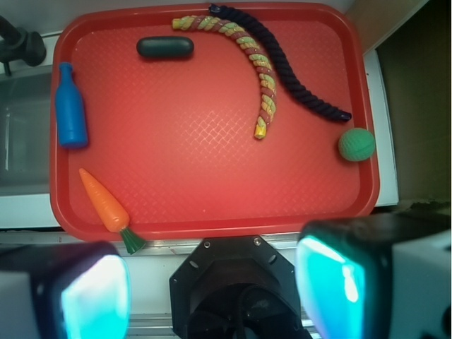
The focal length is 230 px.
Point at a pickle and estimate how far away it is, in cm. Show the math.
Location: (166, 49)
Edges: (136, 47), (193, 47)
Size in pixels = 193 - 136 = 57 px
Real size: about 7.4 cm
Depth = focal length * real size / size in pixels = 230 * 7.4 / 57 = 29.9 cm
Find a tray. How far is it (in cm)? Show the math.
Location: (212, 176)
Edges: (51, 129), (370, 111)
Size in pixels = sqrt((370 - 51)^2 + (129 - 111)^2) = 320 px
Real size: about 41.6 cm
Depth = focal length * real size / size in pixels = 230 * 41.6 / 320 = 29.9 cm
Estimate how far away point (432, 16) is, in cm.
22.2
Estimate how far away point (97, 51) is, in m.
0.30
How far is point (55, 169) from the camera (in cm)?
27.7
